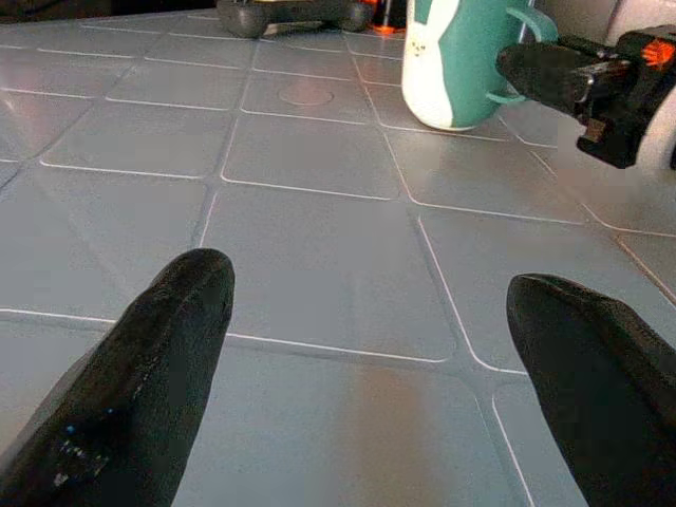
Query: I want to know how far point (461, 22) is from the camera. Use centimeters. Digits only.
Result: 26.4
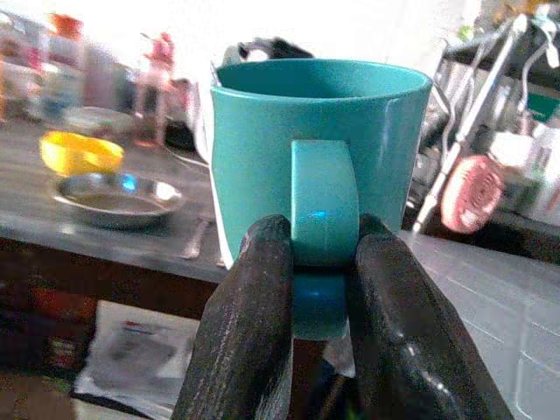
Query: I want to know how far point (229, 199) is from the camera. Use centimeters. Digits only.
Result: 12.3
